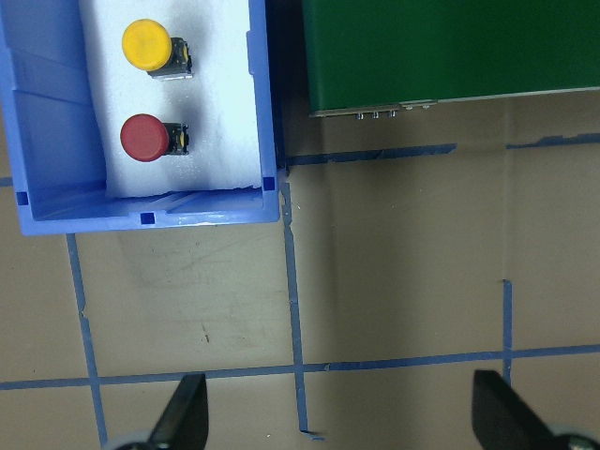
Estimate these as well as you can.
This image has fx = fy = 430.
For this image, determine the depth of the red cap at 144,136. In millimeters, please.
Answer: 351 mm
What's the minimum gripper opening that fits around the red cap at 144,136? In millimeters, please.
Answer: 37 mm
